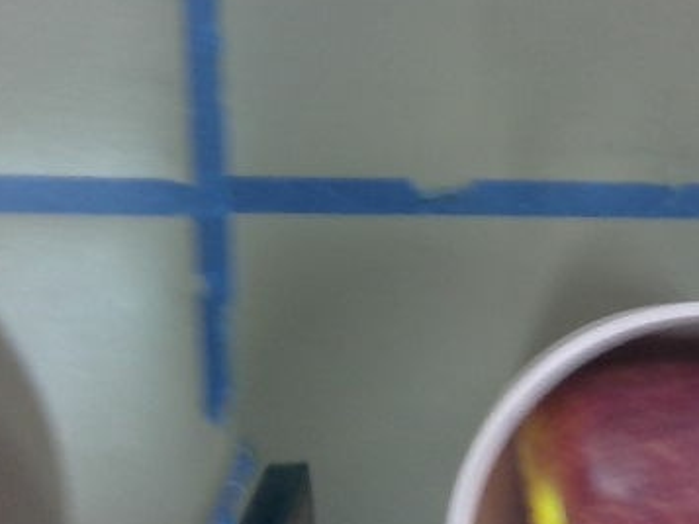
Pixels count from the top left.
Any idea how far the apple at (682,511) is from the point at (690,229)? 8.3 centimeters
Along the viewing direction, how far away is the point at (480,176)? 24.6 centimeters
